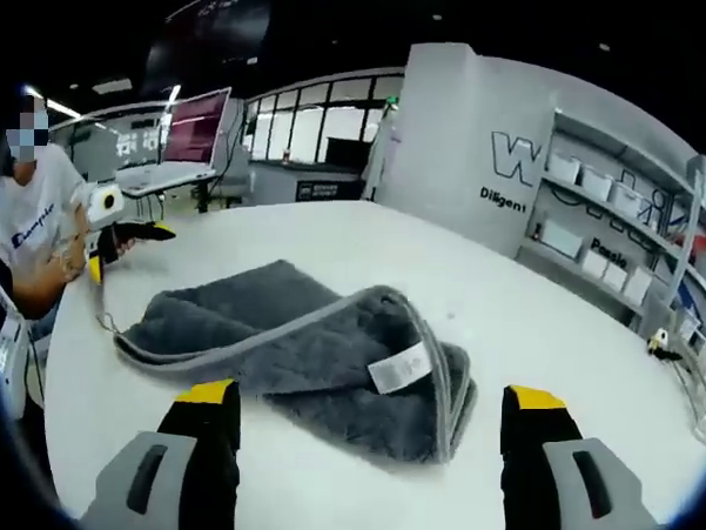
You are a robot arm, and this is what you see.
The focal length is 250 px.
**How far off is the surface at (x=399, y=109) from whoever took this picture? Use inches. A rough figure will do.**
95 inches or so.

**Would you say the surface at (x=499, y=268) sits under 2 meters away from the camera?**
Yep.

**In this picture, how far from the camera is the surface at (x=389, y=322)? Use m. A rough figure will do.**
About 0.21 meters from the camera.

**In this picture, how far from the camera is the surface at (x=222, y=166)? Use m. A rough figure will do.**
Somewhere near 2.24 meters.

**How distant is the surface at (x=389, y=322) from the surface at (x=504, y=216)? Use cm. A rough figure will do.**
Just about 246 centimeters.

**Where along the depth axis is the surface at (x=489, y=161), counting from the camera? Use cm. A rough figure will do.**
208 centimeters.

